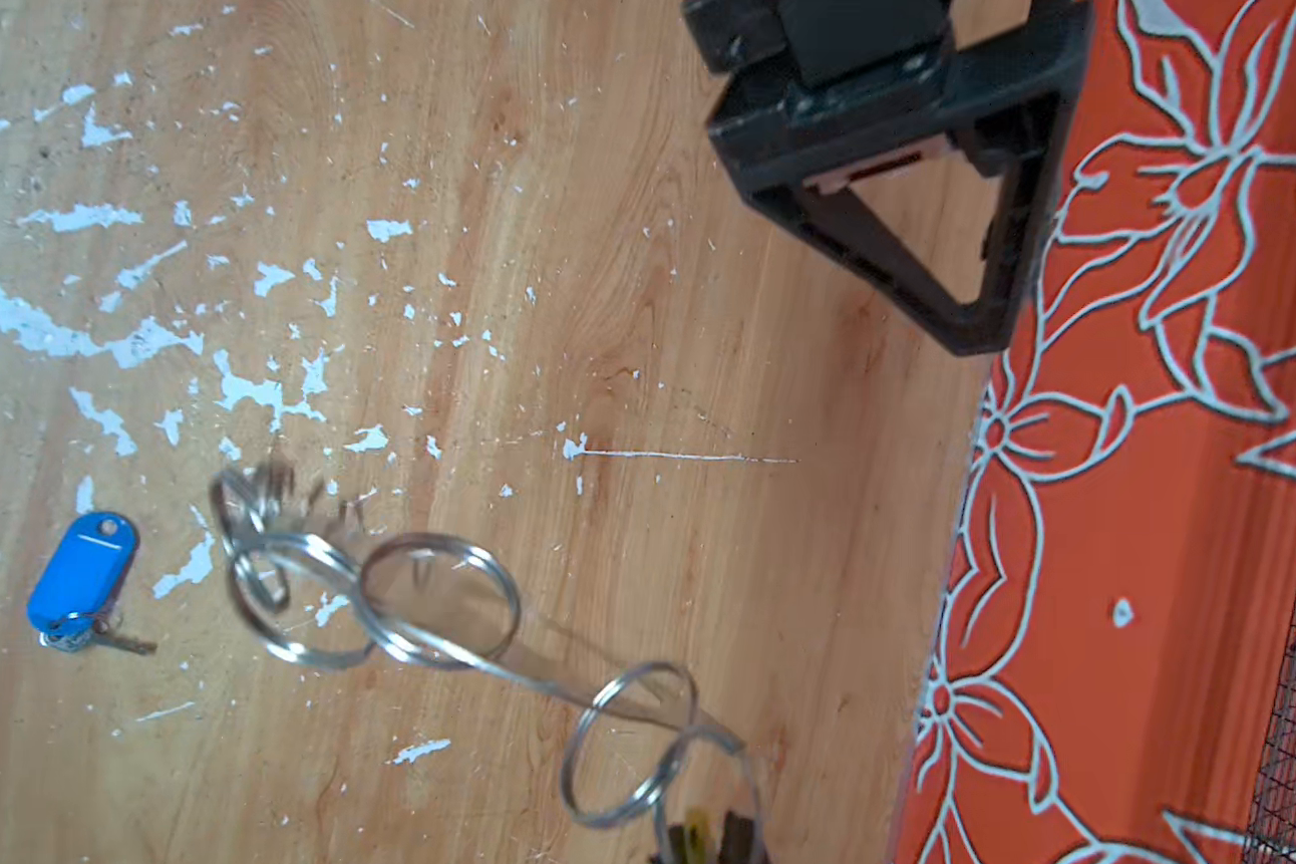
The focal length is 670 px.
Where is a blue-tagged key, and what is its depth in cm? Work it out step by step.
Position in the image: (73, 598)
Edges: (73, 522), (92, 643)
Apparent size = √((92 − 73)² + (643 − 522)²) = 122 px
True size ≈ 4.9 cm
Depth = focal length × true size / apparent size = 670 × 4.9 / 122 = 26.9 cm
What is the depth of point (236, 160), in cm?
29.6
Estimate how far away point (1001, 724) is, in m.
0.572
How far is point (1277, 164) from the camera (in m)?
0.475
